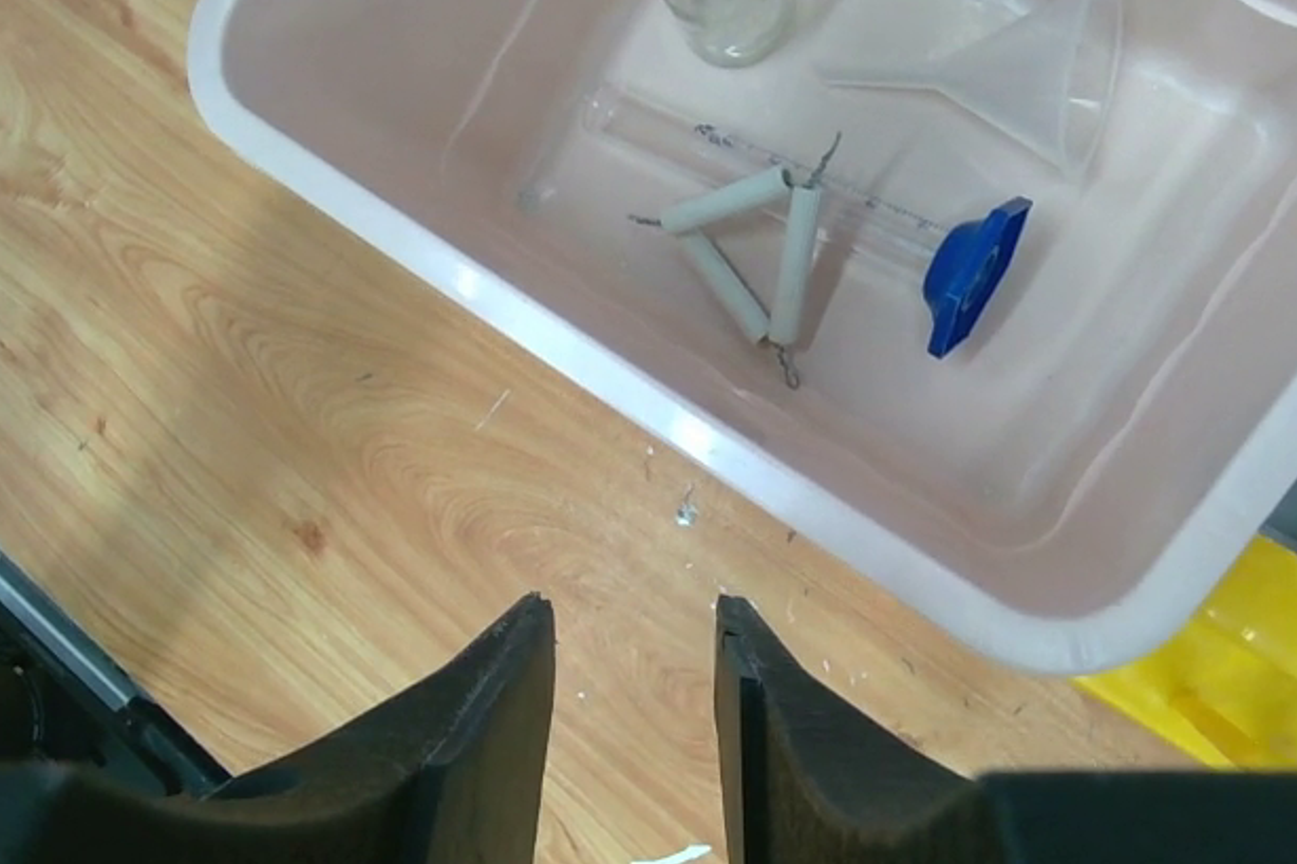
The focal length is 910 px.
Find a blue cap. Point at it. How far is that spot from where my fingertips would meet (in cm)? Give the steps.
Where the fingertips would meet: at (633, 619), depth: about 14.9 cm
Blue cap: at (972, 260), depth: about 28.9 cm
Forward = object depth - fingertip depth = 28.9 - 14.9 = 14.0 cm
Right of the fingertips: about 10.3 cm
Down from the fingertips: about -9.6 cm
Total distance = sqrt(forward^2 + right^2 + down^2) = sqrt(14.0^2 + 10.3^2 + (-9.6)^2) = 19.9 cm
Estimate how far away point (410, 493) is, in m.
0.392
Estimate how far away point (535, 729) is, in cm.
12.8
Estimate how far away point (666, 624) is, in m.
0.360
